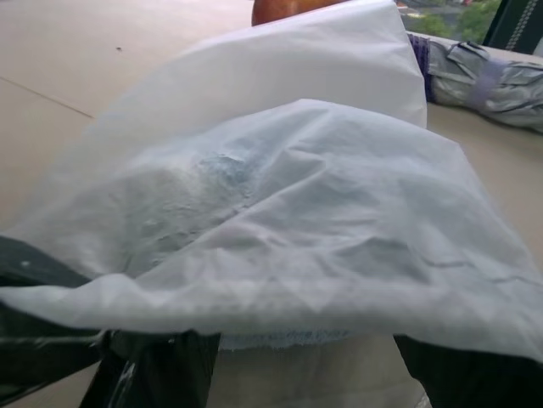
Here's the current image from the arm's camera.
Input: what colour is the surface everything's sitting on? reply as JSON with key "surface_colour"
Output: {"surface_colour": "beige"}
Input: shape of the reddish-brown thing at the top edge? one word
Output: round
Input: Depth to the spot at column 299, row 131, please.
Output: ~8.6 centimetres.
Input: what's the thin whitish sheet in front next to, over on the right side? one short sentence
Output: It's next to a crinkled grey bundle with a purple band.
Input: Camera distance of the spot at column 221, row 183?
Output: ~8.6 centimetres.
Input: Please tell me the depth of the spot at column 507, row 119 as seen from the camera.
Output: ~25.5 centimetres.
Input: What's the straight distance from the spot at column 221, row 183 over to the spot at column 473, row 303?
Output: ~6.1 centimetres.
